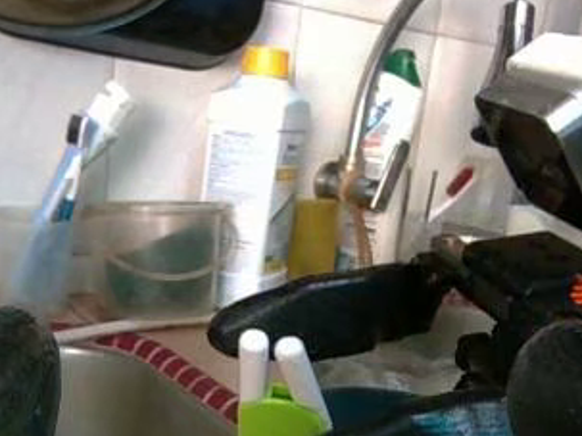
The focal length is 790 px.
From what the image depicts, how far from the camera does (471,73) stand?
0.94 meters

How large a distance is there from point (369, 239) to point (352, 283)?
551 millimetres

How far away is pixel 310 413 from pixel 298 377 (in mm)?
12

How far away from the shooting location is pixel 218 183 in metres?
0.67

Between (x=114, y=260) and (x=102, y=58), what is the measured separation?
0.18 m

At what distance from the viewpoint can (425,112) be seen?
0.91 m

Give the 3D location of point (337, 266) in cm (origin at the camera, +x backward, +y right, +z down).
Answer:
(-83.3, 4.8, 5.3)

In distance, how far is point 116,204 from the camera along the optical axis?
24.55 inches

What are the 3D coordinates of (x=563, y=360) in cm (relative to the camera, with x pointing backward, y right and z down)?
(-9.6, 3.3, 1.8)

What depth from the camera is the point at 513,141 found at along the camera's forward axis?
0.22 meters

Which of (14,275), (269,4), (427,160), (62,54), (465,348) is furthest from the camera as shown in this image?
(427,160)

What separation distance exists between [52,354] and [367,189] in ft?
2.27

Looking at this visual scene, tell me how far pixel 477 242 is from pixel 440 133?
69.8 cm

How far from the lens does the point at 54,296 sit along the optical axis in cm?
58.7

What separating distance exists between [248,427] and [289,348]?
0.103 ft

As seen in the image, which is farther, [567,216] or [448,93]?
[448,93]

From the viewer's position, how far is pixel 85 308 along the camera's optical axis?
60.0 centimetres

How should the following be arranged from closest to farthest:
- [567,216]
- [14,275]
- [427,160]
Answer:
1. [567,216]
2. [14,275]
3. [427,160]

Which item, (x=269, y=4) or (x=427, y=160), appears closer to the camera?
(x=269, y=4)

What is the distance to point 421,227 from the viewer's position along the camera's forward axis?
2.788 feet

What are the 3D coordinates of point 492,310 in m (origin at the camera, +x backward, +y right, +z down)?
(-0.228, 0.058, 0.027)

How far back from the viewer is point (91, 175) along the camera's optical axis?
65.5 cm

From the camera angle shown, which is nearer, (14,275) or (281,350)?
(281,350)
